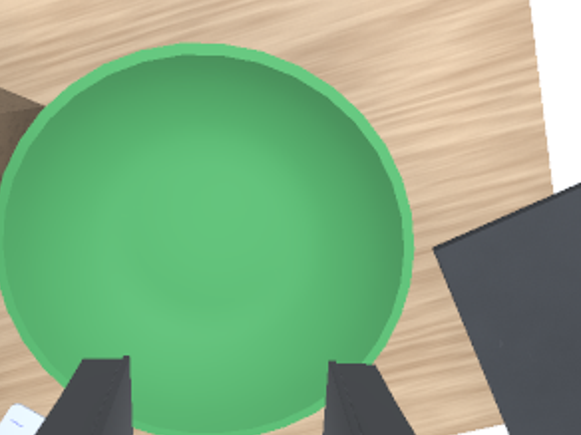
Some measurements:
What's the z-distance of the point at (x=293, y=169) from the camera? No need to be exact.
17 cm
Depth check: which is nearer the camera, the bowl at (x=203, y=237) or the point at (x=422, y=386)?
the bowl at (x=203, y=237)
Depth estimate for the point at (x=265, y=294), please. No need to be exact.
18 cm
